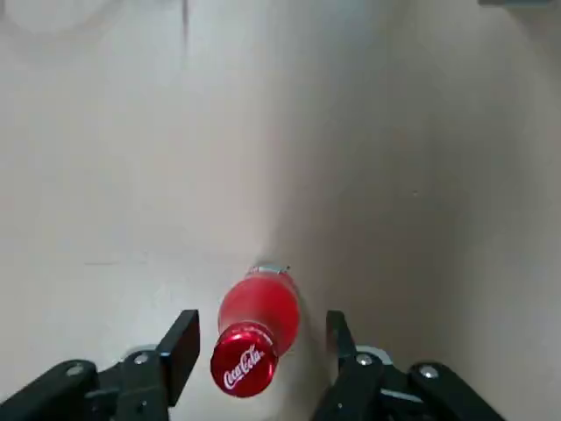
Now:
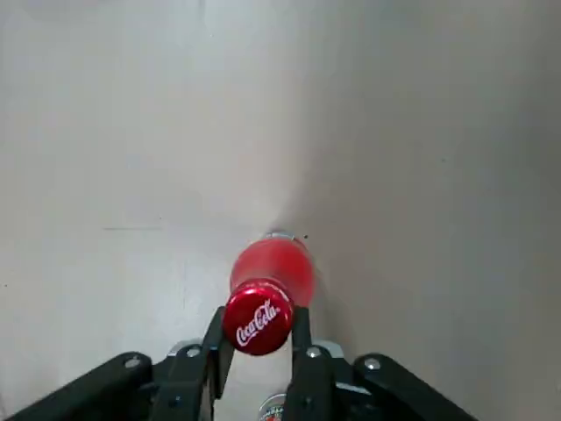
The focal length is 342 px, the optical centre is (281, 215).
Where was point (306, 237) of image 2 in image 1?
[290, 267]
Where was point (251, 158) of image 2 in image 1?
[236, 191]
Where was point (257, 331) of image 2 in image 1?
[243, 374]
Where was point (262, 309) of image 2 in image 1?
[247, 353]
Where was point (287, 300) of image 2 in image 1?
[270, 343]
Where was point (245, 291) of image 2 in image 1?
[232, 337]
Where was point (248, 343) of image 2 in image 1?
[235, 386]
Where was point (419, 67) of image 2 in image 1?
[393, 107]
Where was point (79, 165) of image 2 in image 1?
[65, 198]
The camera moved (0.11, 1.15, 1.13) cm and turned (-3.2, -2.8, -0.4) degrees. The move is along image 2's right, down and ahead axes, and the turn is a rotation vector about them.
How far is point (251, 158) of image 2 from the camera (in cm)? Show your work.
In image 1: (236, 191)
Lens distortion: small
Corrected for the turn = (236, 191) rotated by (3.2, 2.8, 0.4) degrees = (253, 172)
Disparity in y = 172 - 158 = 14 px
Pixels from centre = 172 - 215 = -43 px
Depth = (focal length · move down - pixels from centre · move ahead) / disparity = (342 · 1.15 - (-43) · 1.13) / 14 = (393.3 - (-48.59)) / 14 = 441.89 / 14 = 31.6 cm
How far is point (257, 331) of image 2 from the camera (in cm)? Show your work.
In image 1: (243, 374)
Lens distortion: small
Corrected for the turn = (243, 374) rotated by (3.2, 2.8, 0.4) degrees = (260, 351)
Disparity in y = 351 - 331 = 20 px
Pixels from centre = 351 - 215 = 136 px
Depth = (focal length · move down - pixels from centre · move ahead) / disparity = (342 · 1.15 - 136 · 1.13) / 20 = (393.3 - 153.68) / 20 = 239.62 / 20 = 12.0 cm
